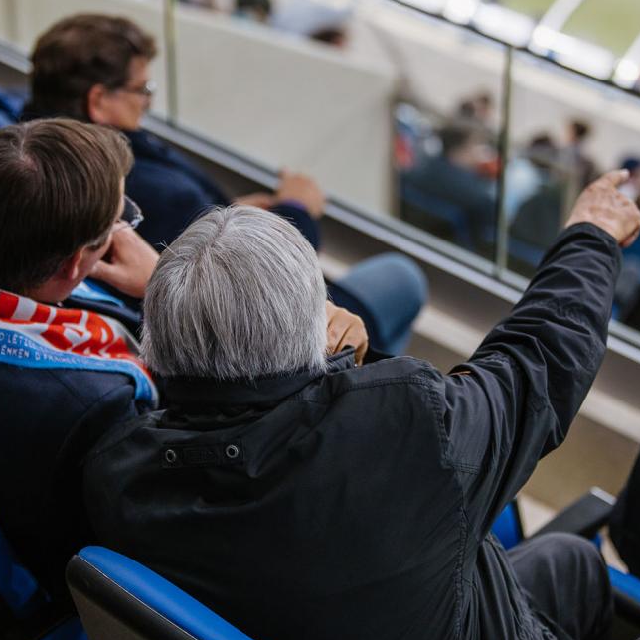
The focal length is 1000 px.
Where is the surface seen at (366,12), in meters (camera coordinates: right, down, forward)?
(0.42, -2.83, 9.18)

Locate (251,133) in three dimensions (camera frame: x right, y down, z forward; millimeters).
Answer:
(-298, -816, 4373)

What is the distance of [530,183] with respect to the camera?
13.4 feet

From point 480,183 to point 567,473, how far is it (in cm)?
299

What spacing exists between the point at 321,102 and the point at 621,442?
2976mm

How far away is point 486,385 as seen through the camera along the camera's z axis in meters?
1.25

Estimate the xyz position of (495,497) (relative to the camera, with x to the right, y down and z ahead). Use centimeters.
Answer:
(22, 22, 125)

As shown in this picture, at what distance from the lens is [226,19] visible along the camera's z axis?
5.15 metres

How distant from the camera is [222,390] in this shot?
118 cm

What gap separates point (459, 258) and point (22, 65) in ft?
6.94

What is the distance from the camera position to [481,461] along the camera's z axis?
1196 mm

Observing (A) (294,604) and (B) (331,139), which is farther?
(B) (331,139)

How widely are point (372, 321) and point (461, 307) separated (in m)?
0.59

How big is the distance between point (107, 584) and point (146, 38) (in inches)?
59.4

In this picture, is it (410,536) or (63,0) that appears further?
(63,0)

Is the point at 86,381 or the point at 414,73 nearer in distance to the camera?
the point at 86,381

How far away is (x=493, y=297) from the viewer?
287 cm

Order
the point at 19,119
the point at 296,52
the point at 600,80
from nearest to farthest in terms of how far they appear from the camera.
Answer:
the point at 19,119, the point at 600,80, the point at 296,52

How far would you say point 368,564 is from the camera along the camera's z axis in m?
1.16

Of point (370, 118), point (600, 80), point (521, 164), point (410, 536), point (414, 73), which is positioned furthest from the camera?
point (414, 73)

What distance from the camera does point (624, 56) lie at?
980 cm

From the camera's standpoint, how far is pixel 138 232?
221 cm

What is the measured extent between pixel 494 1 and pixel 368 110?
202 inches
